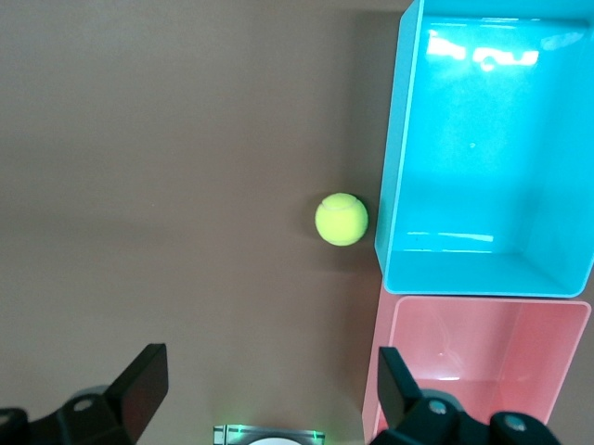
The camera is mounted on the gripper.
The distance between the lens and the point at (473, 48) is 42.1 centimetres.
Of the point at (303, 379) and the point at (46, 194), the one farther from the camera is the point at (303, 379).
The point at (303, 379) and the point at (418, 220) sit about 31.5 centimetres from each other.
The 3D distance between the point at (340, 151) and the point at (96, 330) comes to 45.2 centimetres.
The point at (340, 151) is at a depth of 46.0 centimetres.
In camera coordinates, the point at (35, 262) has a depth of 50.5 centimetres.
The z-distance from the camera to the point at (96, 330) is 54.5 centimetres.
